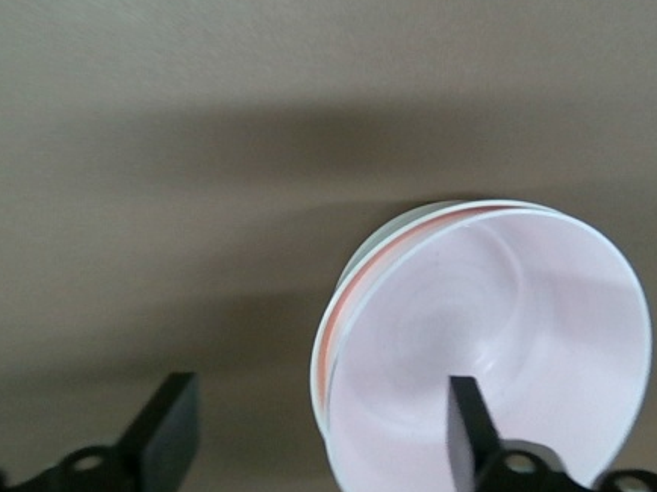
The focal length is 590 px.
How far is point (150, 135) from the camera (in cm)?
21.4
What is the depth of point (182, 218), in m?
0.22
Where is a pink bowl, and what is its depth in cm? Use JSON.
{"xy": [506, 338], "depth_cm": 24.2}
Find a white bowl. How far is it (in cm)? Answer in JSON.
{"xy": [383, 242], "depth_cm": 20.2}
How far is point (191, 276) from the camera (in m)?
0.23
